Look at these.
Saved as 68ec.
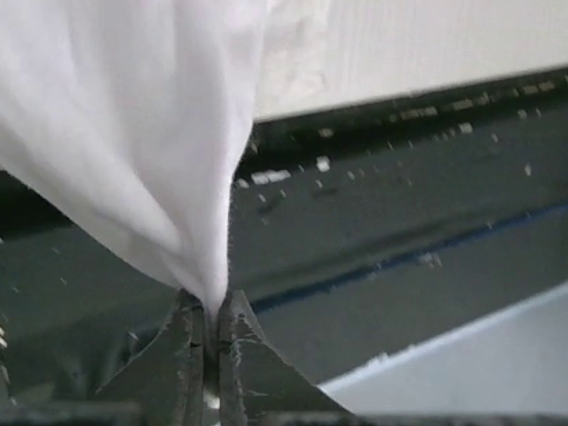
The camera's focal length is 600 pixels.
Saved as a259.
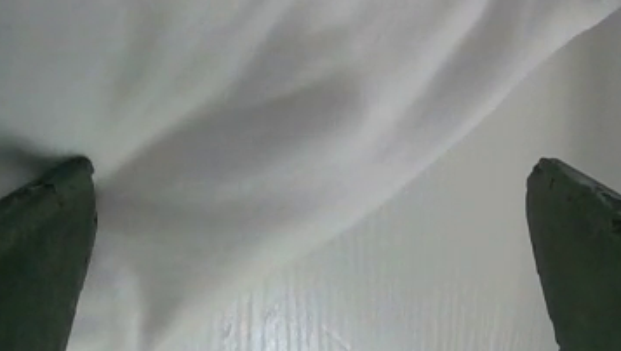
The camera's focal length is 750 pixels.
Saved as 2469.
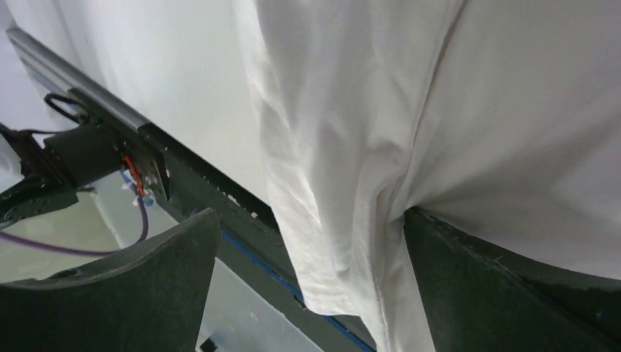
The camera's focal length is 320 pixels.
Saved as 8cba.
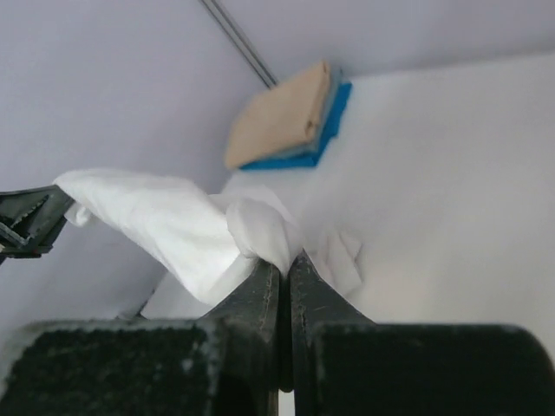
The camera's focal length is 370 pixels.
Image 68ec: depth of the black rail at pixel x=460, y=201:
0.292 metres
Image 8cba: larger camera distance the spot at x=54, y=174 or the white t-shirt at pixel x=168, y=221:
the spot at x=54, y=174
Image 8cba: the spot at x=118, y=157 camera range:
0.840 metres
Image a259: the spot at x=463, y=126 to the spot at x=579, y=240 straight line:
0.120 metres
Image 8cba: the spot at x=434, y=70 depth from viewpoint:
0.721 metres
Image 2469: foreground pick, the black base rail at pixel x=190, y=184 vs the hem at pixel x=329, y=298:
the hem
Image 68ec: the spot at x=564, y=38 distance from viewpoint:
0.281 metres
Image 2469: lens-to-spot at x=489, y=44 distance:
0.099 metres
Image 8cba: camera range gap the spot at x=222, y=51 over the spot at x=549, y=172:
0.511 metres
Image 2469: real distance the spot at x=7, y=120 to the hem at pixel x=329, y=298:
0.659 metres
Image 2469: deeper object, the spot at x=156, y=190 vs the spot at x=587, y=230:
the spot at x=156, y=190
